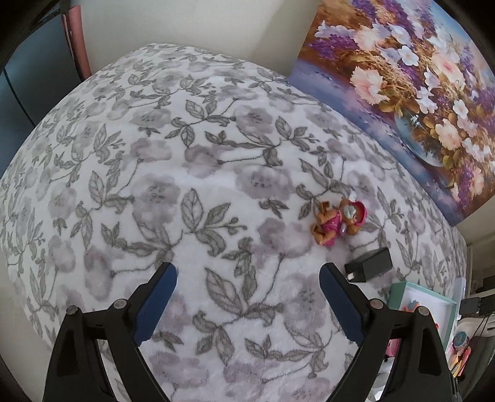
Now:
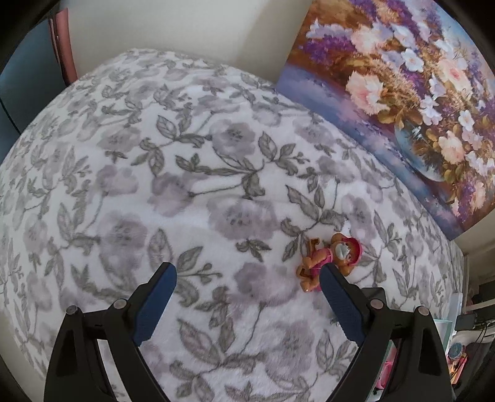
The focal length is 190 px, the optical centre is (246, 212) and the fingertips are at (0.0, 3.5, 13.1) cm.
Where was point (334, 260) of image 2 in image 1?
[343, 219]
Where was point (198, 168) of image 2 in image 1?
[225, 142]
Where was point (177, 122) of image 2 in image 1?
[204, 106]
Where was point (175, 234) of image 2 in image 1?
[206, 193]
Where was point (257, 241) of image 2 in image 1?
[277, 201]
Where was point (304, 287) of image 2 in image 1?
[318, 240]
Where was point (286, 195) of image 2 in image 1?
[300, 166]
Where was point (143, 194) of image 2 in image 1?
[177, 160]
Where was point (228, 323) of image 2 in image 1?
[251, 272]
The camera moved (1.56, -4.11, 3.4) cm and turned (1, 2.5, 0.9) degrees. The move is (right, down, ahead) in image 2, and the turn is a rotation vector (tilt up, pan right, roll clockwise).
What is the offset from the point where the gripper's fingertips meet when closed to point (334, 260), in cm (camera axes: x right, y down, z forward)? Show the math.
In image 1: (343, 219)
Lens distortion: too large to triangulate
Depth by eye: about 18.4 cm
Right of the camera: about 9.4 cm
Down from the camera: about 5.1 cm
Offset = (right, down, depth) - fingertips = (9.4, 5.1, 18.4) - (0.0, 3.5, 13.1) = (9.4, 1.6, 5.3) cm
Would closing now pinch that exact spot? no
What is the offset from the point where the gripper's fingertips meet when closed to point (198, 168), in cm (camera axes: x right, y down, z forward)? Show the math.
In image 1: (225, 142)
Lens distortion: too large to triangulate
Depth by eye: about 21.9 cm
Right of the camera: about -5.8 cm
Down from the camera: about -5.3 cm
Offset = (right, down, depth) - fingertips = (-5.8, -5.3, 21.9) - (0.0, 3.5, 13.1) = (-5.8, -8.8, 8.8) cm
Would closing now pinch that exact spot? no
